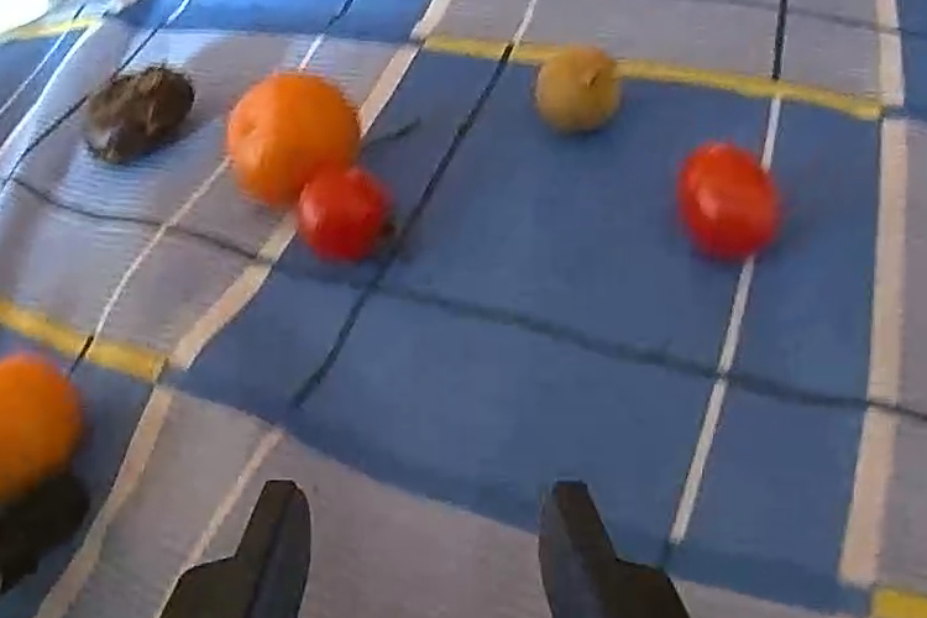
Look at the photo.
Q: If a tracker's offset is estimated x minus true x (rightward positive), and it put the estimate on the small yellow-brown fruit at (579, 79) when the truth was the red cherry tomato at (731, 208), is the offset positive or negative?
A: Negative
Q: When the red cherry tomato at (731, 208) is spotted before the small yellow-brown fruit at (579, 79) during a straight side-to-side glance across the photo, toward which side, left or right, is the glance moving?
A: Left
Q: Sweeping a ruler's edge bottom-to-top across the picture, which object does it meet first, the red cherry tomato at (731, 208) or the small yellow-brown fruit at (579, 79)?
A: The red cherry tomato
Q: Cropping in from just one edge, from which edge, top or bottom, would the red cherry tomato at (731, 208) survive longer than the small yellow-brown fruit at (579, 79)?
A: Top
